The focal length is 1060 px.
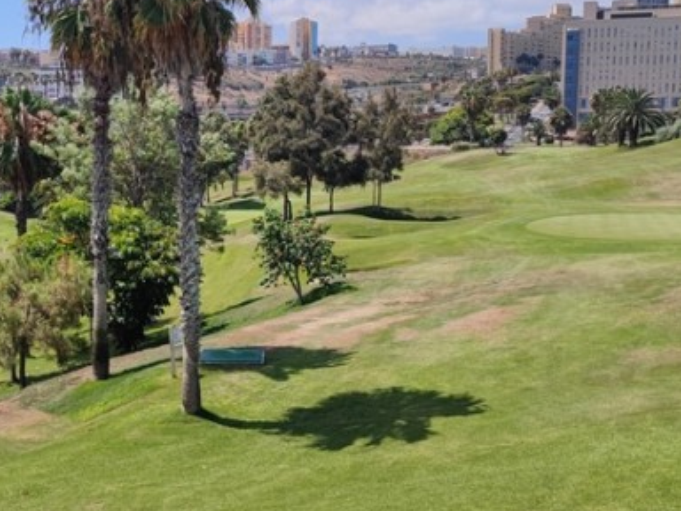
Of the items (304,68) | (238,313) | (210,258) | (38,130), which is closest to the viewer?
(238,313)

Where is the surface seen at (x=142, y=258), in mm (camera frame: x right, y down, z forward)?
(-6879, 81, 36457)

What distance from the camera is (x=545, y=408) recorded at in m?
21.0

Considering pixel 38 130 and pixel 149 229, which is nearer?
pixel 149 229

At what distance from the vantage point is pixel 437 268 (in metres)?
39.9

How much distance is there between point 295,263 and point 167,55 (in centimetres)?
1532

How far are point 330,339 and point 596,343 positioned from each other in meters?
7.38

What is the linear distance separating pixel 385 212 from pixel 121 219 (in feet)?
128

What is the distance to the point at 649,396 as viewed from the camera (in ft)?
68.8

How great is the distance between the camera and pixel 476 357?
25.7 meters

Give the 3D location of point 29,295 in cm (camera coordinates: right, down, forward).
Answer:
(-1022, 130, 3394)

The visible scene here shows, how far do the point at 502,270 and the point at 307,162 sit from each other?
1309 inches

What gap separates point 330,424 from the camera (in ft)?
72.2

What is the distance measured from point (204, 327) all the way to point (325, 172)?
3367cm

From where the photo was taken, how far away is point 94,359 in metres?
30.1

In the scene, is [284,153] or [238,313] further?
[284,153]

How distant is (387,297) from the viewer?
35295mm

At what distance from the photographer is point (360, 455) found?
64.2ft

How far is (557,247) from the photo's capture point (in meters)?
44.2

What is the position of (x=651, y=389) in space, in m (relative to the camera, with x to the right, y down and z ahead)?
(5.93, 2.60, 21.54)

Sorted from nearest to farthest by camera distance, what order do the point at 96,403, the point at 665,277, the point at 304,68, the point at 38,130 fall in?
the point at 96,403 → the point at 665,277 → the point at 38,130 → the point at 304,68

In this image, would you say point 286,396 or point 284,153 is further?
point 284,153

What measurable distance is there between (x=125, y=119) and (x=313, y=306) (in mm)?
15383
